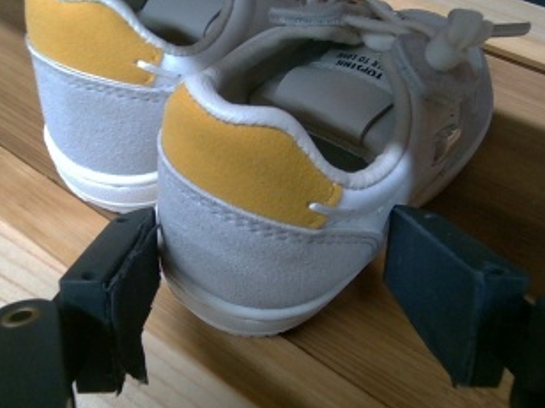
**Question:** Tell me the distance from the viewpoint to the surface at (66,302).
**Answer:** The surface at (66,302) sits about 6.3 centimeters away.

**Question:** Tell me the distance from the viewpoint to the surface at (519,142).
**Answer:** The surface at (519,142) sits about 18.3 centimeters away.

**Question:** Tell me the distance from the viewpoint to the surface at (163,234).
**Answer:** The surface at (163,234) sits about 8.8 centimeters away.

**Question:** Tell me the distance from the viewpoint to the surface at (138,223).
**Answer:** The surface at (138,223) sits about 8.5 centimeters away.

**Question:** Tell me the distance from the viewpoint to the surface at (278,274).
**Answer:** The surface at (278,274) sits about 8.3 centimeters away.

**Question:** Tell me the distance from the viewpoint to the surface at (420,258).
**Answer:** The surface at (420,258) sits about 8.4 centimeters away.

